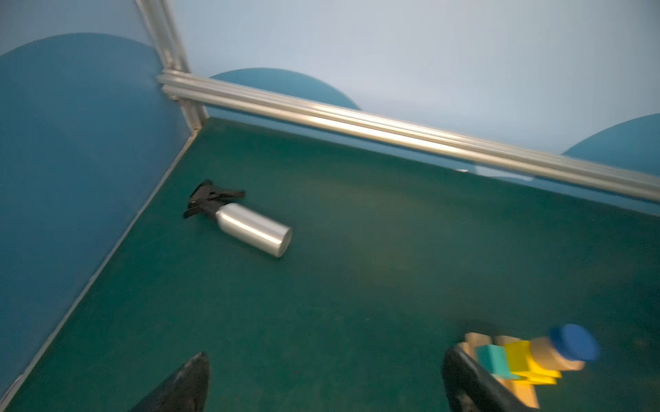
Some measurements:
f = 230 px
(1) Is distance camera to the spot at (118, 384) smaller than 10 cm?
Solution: Nope
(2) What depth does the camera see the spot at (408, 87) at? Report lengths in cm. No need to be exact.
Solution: Roughly 42 cm
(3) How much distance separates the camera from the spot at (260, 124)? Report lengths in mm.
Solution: Roughly 528 mm
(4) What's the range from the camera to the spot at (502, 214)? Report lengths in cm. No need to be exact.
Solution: Roughly 49 cm
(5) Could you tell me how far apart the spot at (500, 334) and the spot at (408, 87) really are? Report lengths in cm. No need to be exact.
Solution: Roughly 42 cm
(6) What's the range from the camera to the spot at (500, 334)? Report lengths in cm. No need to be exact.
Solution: Roughly 36 cm
